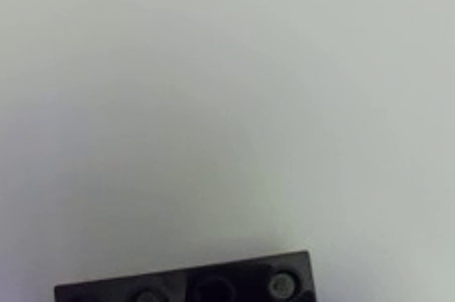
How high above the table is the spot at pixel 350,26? 0.0 cm
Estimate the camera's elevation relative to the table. 12.6 cm
